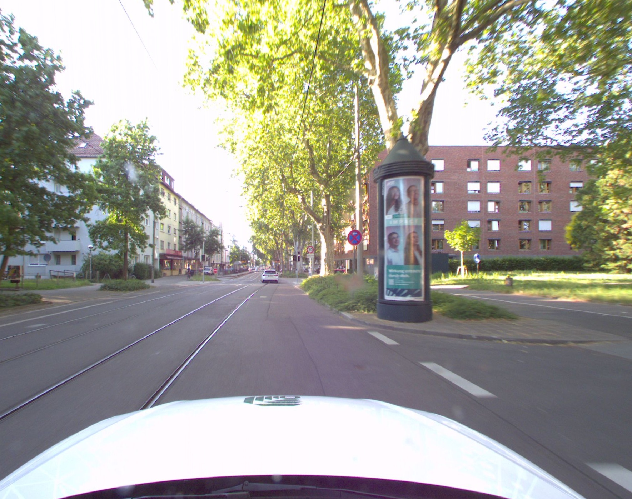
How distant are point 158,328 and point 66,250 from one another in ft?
123

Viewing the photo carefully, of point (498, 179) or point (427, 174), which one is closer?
point (427, 174)

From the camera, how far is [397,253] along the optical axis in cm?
1010

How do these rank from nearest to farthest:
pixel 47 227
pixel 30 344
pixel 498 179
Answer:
pixel 30 344
pixel 47 227
pixel 498 179

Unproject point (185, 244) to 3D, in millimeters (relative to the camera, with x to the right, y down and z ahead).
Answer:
(-23182, -803, 57979)

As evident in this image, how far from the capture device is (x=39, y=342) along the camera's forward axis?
21.4 feet

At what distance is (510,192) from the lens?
60.2 meters

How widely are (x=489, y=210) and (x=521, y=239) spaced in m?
6.83

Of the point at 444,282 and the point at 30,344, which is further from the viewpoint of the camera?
the point at 444,282

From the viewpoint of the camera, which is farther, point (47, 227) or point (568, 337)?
point (47, 227)

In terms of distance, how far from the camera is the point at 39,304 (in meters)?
14.0

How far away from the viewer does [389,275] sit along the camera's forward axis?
1017 centimetres

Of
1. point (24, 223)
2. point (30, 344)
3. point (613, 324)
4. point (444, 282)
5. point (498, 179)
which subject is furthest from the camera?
point (498, 179)

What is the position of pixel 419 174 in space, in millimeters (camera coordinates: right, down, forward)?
(2751, -2016, 10230)

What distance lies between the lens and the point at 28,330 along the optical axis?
7.70m

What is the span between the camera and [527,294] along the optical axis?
18.5m

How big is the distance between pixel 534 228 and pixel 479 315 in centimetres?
5841

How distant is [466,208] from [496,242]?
7122 mm

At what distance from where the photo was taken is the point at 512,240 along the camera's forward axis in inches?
2361

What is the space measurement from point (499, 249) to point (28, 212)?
202 feet

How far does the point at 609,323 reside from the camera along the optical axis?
9.61 meters

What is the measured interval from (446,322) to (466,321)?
52cm

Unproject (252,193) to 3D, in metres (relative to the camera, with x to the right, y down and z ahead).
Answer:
(-5.42, -4.49, 28.28)
